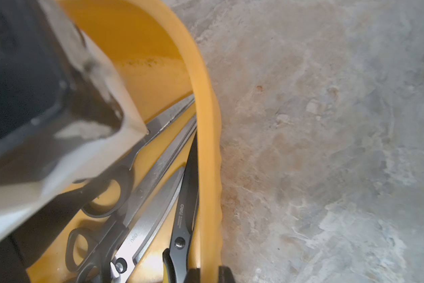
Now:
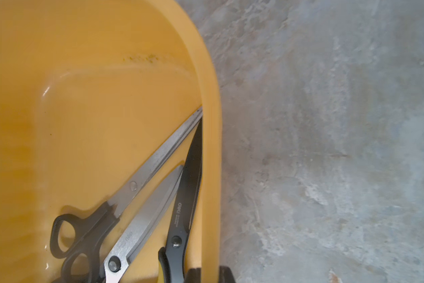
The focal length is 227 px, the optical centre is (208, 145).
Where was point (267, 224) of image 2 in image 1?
[398, 140]
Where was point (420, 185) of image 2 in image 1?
out of view
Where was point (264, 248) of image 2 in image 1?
[384, 170]
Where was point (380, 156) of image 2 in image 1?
out of view
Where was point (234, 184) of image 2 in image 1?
[366, 82]
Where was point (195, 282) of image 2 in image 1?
on the gripper
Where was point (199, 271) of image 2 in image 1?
on the gripper
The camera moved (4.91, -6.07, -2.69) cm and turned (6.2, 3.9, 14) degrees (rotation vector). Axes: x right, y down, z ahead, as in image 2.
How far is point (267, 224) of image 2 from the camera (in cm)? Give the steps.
Match in image 1: (398, 140)
Lens distortion: small, but non-square pixels can throw off triangulation
Depth ~ 15.0 cm
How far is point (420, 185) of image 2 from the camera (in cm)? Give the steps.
Match in image 1: out of view, so can't triangulate
Depth ~ 13.0 cm
